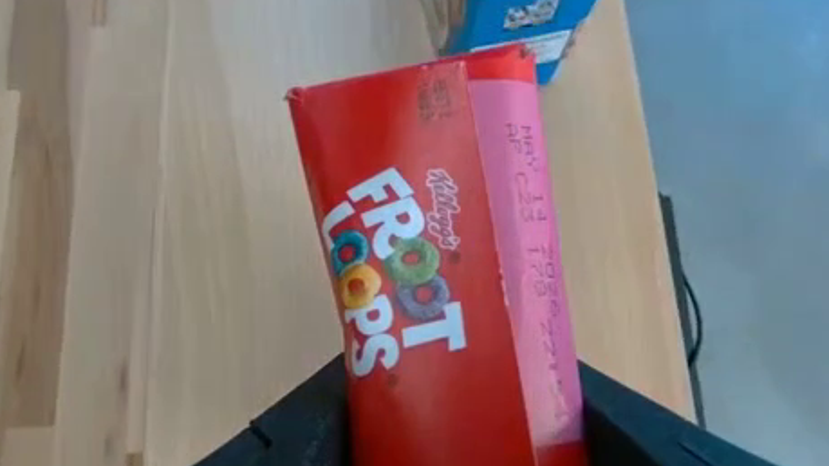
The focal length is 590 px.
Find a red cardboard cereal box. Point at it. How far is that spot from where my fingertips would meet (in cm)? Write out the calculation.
Where the fingertips would meet: at (455, 373), depth ≈ 10.9 cm
Red cardboard cereal box: at (418, 136), depth ≈ 8.9 cm
Forward = object depth - fingertip depth = 8.9 - 10.9 = -2.0 cm
Right of the fingertips ≈ -0.8 cm
Down from the fingertips ≈ -3.9 cm
Total distance = sqrt(forward^2 + right^2 + down^2) = sqrt((-2.0)^2 + (-0.8)^2 + (-3.9)^2) = 4.5 cm
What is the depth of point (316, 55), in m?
0.242
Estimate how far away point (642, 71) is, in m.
1.342
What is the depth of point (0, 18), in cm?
41.9
